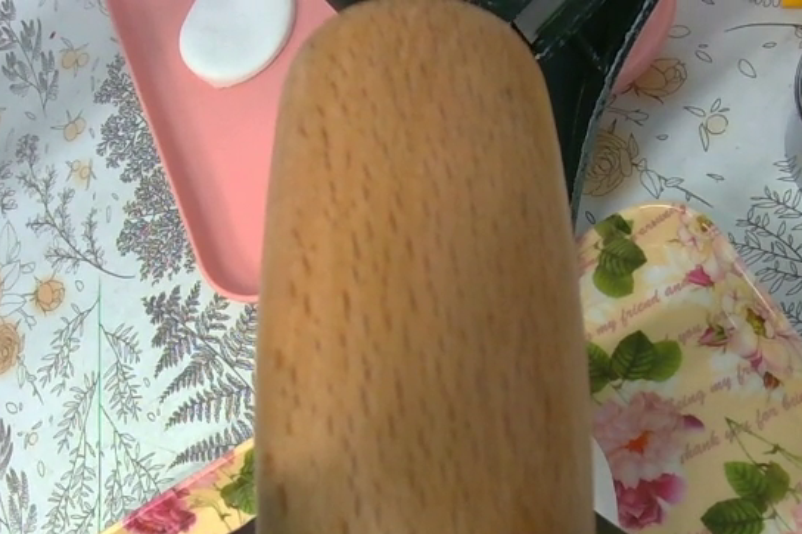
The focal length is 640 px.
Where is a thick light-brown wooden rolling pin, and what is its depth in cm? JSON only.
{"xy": [426, 512], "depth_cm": 5.2}
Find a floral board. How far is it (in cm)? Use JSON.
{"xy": [752, 465], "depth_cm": 20.1}
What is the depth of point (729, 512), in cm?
20.1
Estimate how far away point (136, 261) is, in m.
0.309
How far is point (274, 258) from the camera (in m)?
0.064
